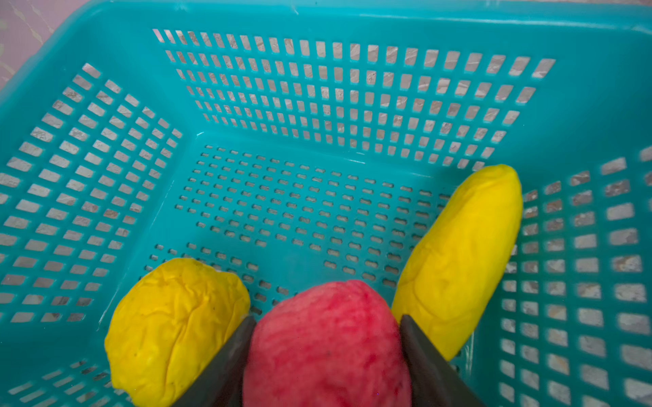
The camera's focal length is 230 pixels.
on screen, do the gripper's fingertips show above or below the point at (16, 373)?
Above.
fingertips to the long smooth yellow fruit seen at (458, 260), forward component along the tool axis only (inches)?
Roughly 1.3 inches.
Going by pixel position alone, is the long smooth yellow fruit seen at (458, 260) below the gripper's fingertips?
No.
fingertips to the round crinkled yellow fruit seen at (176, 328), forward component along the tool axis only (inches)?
Roughly 0.6 inches.
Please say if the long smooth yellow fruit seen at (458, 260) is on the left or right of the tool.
Right.
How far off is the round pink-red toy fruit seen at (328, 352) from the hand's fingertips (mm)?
Roughly 15 millimeters.
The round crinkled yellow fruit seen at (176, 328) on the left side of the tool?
Yes.
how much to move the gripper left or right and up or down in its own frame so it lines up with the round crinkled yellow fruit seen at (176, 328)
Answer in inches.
Left by 3.0 inches / down by 0.8 inches.
